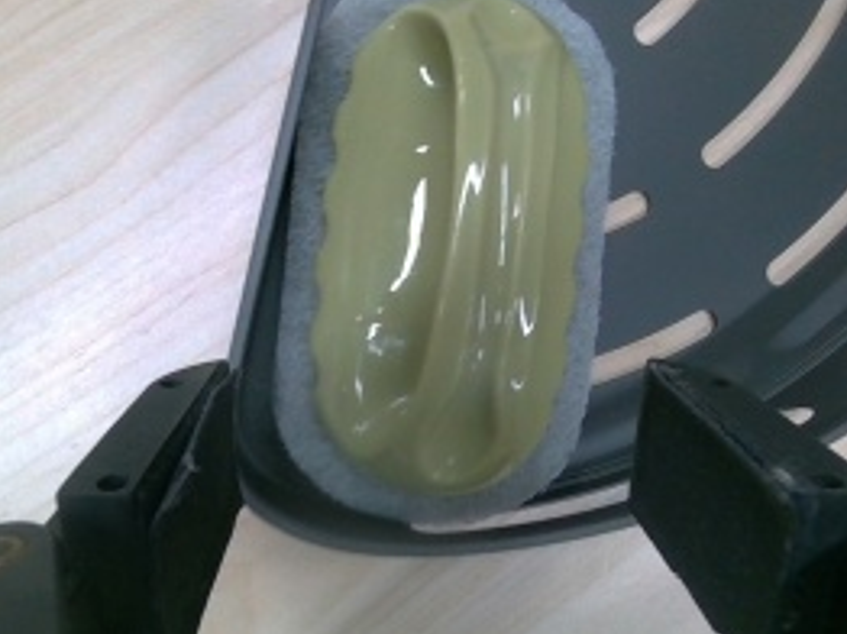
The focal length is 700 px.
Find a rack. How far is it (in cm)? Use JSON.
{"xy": [816, 173], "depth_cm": 20.9}
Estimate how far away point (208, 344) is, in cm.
18.8
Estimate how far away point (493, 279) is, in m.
0.148
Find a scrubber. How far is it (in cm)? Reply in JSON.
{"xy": [447, 247], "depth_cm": 14.9}
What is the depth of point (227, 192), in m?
0.187
